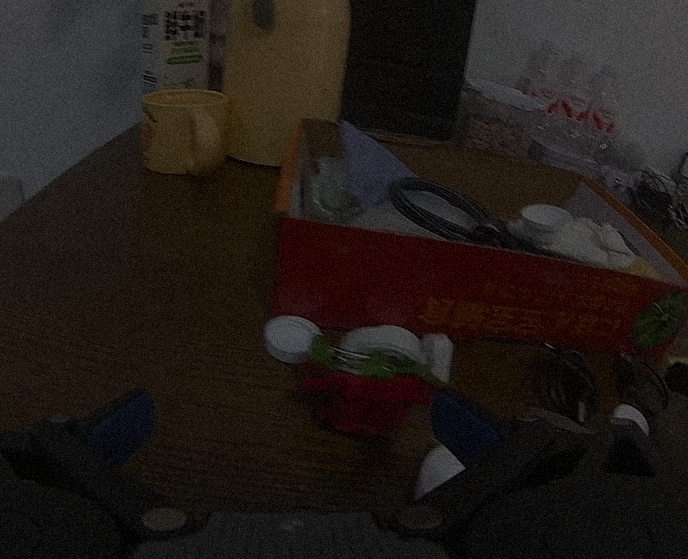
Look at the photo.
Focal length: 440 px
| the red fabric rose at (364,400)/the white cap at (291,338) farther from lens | white cap |
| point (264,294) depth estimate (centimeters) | 28 |
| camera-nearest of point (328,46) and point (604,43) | point (328,46) |
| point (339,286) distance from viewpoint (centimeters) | 24 |
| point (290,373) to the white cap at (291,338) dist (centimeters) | 2 |
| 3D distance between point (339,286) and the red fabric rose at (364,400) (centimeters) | 8 |
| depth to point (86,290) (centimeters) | 25 |
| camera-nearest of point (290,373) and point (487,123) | point (290,373) |
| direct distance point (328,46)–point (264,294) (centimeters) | 30 |
